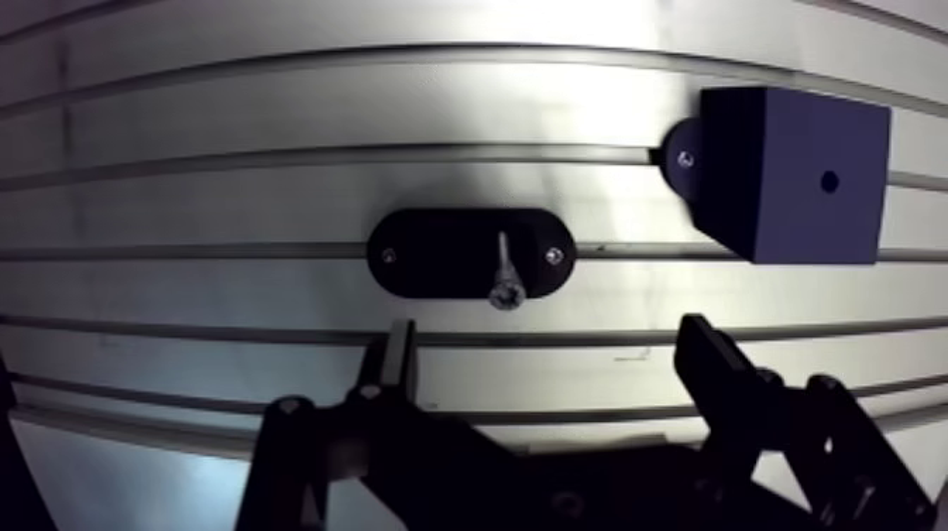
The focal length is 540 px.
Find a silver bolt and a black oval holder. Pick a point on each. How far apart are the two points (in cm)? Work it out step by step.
Silver bolt: at (504, 273), depth ≈ 23.3 cm
Black oval holder: at (422, 254), depth ≈ 25.7 cm
Gap in the image plane ≈ 3.7 cm
Depth gap = 25.7 - 23.3 = 2.4 cm
Distance = √(gap in the image plane² + depth gap²) = √(3.7² + 2.4²) = 4.4 cm
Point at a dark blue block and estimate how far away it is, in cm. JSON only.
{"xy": [790, 154], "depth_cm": 18.8}
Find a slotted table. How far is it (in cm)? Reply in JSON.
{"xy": [212, 126], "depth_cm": 26.2}
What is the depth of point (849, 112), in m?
0.18
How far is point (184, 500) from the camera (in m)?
0.32
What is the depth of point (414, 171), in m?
0.27
